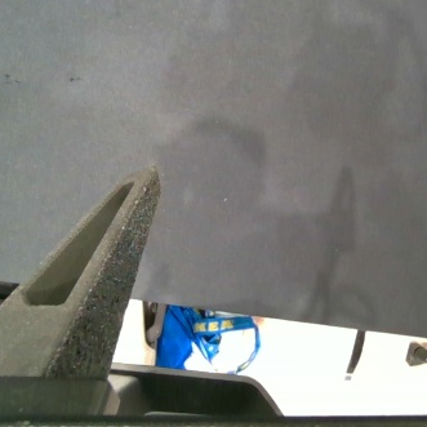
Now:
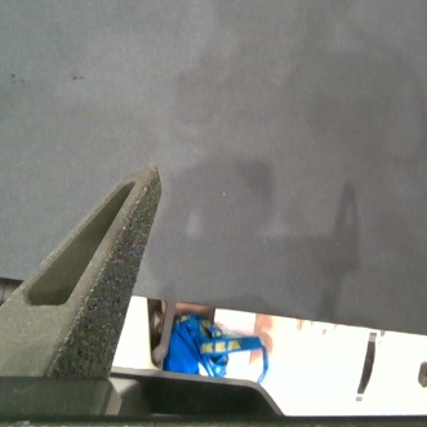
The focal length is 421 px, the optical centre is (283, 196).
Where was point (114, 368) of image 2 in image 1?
[112, 365]
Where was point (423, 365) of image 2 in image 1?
[411, 345]
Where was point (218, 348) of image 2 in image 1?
[211, 328]
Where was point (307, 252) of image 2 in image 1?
[307, 257]
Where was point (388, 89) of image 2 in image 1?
[394, 94]
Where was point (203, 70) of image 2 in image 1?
[205, 72]
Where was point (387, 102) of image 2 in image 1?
[392, 108]
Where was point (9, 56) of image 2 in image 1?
[3, 55]
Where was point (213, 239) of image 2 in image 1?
[213, 244]
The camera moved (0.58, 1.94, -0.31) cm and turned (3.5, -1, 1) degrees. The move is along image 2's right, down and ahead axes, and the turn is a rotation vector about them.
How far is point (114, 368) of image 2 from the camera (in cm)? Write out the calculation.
Same point in image 1: (112, 365)
Lens distortion: small
Corrected for the turn = (112, 365) rotated by (-3.5, 1, -1) degrees = (119, 397)
Disparity in y = 397 − 368 = 29 px
Pixels from centre = 397 − 196 = 201 px
Depth = (focal length × move down − pixels from centre × move ahead) ÷ disparity = (421 × 1.94 − 201 × (-0.31)) ÷ 29 = (816.74 − (-62.31)) ÷ 29 = 879.05 ÷ 29 = 30.3 cm
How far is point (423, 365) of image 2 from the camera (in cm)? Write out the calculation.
Same point in image 1: (411, 345)
Lens distortion: small
Corrected for the turn = (411, 345) rotated by (-3.5, 1, -1) degrees = (425, 373)
Disparity in y = 373 − 365 = 8 px, too small to triangulate
Estimated depth ≈ 110.7 cm
